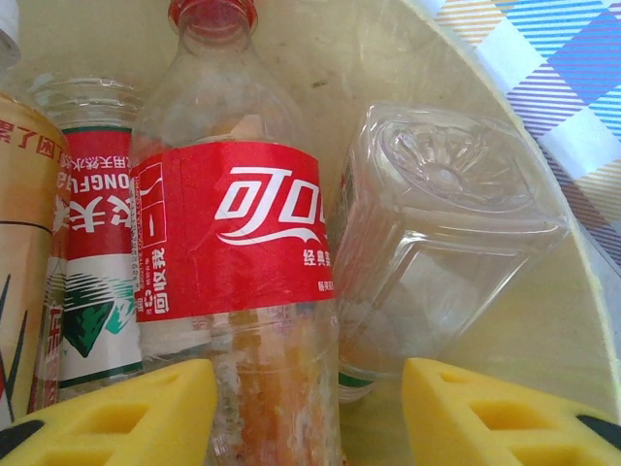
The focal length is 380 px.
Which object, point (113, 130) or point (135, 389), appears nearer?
point (135, 389)

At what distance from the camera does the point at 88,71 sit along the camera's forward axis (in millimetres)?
153

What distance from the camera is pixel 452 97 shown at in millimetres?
142

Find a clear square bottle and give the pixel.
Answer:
(446, 233)

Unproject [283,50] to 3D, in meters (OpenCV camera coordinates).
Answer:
(-0.009, -0.078, 0.161)

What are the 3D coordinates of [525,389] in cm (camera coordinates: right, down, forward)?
(4.2, 2.9, 7.2)

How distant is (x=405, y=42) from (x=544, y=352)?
0.122m

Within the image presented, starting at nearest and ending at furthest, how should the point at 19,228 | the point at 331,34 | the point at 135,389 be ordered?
the point at 135,389, the point at 19,228, the point at 331,34

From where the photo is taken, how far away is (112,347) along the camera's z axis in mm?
124

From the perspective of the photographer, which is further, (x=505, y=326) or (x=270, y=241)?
(x=505, y=326)

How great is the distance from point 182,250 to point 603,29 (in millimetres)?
620

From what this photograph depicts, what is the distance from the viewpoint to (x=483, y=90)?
0.134m

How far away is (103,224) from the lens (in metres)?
0.133

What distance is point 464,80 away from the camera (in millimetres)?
137

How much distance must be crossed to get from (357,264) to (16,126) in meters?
0.107

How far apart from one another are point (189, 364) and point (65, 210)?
0.247 ft

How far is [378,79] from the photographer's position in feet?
0.510

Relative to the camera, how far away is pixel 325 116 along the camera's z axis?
0.183m
